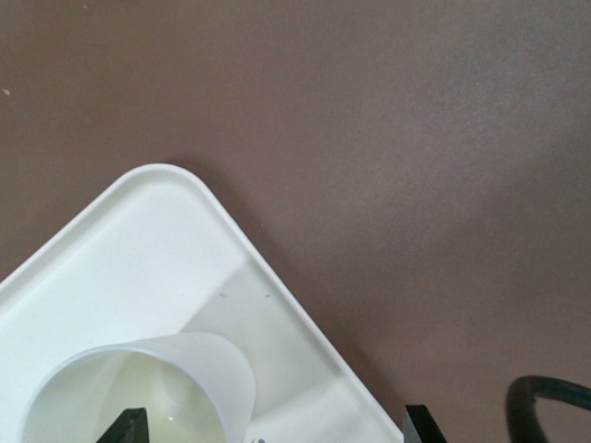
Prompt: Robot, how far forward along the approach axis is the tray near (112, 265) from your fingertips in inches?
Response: 3.0 inches.

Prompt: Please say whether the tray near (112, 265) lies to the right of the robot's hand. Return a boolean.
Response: False

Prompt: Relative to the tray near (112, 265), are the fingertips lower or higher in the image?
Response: Lower.

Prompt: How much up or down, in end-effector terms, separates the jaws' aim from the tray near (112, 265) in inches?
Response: Up by 1.8 inches.

